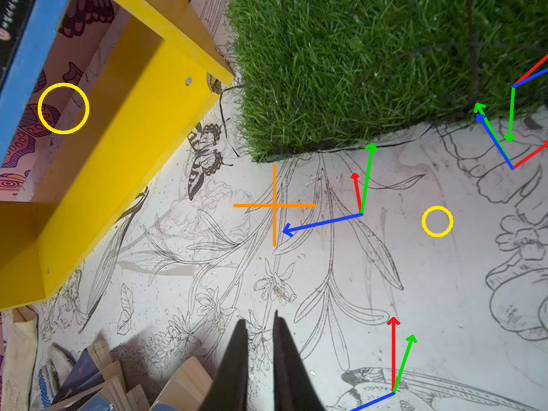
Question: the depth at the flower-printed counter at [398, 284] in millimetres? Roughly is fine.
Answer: 161

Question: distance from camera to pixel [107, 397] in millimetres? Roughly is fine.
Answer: 226

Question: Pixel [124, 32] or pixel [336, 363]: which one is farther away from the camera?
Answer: pixel [124, 32]

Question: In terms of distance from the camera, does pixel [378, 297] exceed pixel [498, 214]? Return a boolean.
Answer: True

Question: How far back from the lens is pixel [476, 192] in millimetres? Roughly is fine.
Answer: 145

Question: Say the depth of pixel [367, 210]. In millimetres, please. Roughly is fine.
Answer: 171

